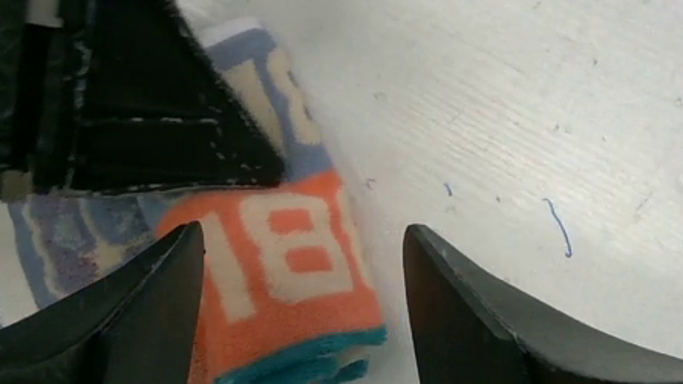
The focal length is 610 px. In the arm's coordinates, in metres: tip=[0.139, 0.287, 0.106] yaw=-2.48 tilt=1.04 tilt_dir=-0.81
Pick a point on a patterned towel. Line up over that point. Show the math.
Patterned towel: at (290, 322)
Going straight down, the gripper lands at: (336, 245)
Error right in the image ~ -0.015 m
Error up in the image ~ -0.025 m
Image right, in the arm's axes = (cos(yaw), sin(yaw)) = (cos(-2.48), sin(-2.48)) = (-0.789, -0.614)
Image up, in the arm's axes = (-sin(yaw), cos(yaw)) = (0.614, -0.789)
Move = error right * image right + error up * image up = -0.015 * (-0.789, -0.614) + (-0.025) * (0.614, -0.789) = (-0.004, 0.029) m
Target = tip + move = (0.139, 0.287) + (-0.004, 0.029) = (0.135, 0.316) m
Distance to move = sqrt((-0.004)**2 + 0.029**2) = 0.029 m
Already lined up (within 0.02 m)? 0.029 >= 0.02, so no
